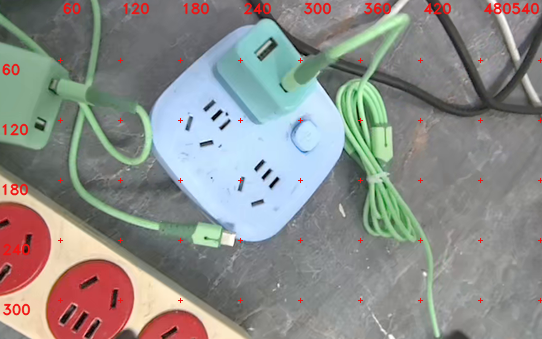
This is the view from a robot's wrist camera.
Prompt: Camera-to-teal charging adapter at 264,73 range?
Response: 18.7 centimeters

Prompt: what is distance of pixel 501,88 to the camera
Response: 34.5 centimeters

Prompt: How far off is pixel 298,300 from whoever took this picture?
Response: 27.5 centimeters

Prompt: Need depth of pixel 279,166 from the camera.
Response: 23.8 centimeters

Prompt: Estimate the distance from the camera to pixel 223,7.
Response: 25.9 centimeters

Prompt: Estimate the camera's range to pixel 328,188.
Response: 28.4 centimeters

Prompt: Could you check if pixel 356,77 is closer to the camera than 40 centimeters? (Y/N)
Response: Y

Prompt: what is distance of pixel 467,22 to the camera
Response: 33.3 centimeters

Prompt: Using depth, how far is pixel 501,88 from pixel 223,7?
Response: 25.1 centimeters

